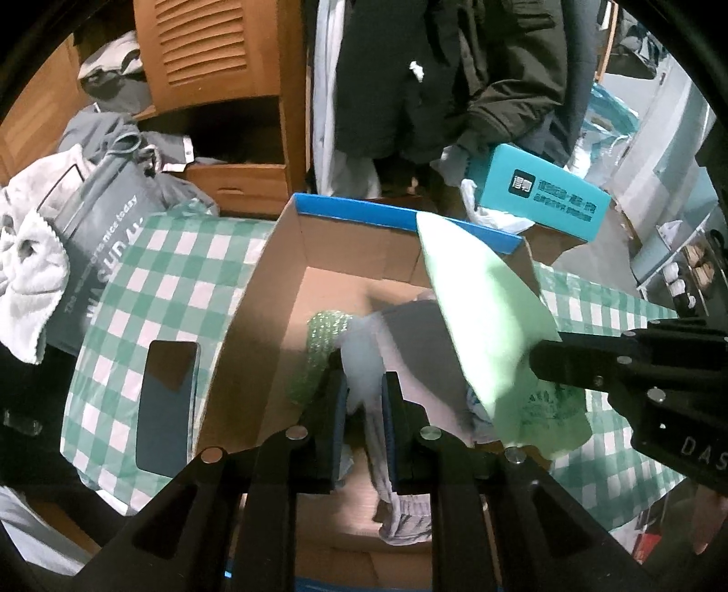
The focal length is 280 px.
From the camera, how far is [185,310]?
29.9 centimetres

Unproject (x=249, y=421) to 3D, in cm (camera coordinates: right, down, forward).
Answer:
(-9.7, 9.8, 21.0)

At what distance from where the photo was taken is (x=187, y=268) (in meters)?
0.321

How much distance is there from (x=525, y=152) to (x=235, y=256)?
52.1cm

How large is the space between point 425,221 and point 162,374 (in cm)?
31.0

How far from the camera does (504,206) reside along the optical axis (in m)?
0.474

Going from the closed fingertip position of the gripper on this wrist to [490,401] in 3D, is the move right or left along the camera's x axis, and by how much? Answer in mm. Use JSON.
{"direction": "right", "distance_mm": 64}

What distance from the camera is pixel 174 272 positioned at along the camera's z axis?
0.316m

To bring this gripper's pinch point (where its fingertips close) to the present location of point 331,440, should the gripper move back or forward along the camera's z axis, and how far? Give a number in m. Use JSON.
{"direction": "back", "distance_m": 0.052}

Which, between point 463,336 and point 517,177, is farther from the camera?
point 517,177

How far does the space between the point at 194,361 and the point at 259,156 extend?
79.9 cm

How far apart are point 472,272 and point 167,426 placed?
0.319 meters

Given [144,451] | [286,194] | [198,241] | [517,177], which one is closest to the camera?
[144,451]

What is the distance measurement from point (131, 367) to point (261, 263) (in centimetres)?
23.8

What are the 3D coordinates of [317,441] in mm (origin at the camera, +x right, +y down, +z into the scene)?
(-14, 41, 77)

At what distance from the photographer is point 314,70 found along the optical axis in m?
0.419

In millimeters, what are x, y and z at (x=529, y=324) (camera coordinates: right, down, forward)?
(87, 9, 126)

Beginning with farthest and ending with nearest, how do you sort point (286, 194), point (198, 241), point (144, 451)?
point (286, 194), point (198, 241), point (144, 451)

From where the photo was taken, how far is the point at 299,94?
0.521 metres

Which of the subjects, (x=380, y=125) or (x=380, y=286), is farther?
(x=380, y=125)

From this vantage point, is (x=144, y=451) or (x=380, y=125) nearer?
(x=144, y=451)

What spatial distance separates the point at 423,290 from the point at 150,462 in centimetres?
38.0

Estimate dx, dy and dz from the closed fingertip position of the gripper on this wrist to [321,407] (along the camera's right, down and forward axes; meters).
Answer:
(-0.014, 0.002, -0.035)

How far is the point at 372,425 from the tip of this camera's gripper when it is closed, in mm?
109

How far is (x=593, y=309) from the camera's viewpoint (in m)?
0.335

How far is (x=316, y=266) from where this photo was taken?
32.9cm

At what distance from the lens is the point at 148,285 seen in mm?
302
